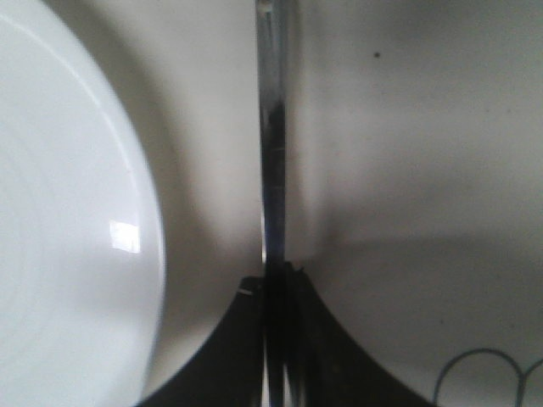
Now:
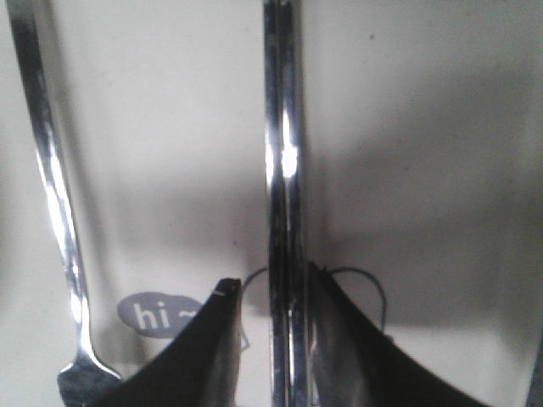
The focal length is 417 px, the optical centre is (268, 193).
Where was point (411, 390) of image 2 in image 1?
on the gripper
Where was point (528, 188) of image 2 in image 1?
out of view
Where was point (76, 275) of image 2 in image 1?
hidden
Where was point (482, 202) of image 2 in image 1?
out of view
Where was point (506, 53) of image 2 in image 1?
out of view
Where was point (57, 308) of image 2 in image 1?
hidden
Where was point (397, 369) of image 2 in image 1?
on the gripper
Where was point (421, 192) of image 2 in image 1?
out of view
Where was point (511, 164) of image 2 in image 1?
out of view
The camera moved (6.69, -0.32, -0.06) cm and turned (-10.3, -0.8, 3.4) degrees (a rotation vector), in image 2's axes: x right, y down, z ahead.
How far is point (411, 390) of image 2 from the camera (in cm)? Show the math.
Match in image 1: it moves with the camera, so can't triangulate
Depth by eye ≈ 6.4 cm
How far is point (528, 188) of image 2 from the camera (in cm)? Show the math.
Match in image 1: out of view, so can't triangulate
Depth by eye ≈ 11.3 cm
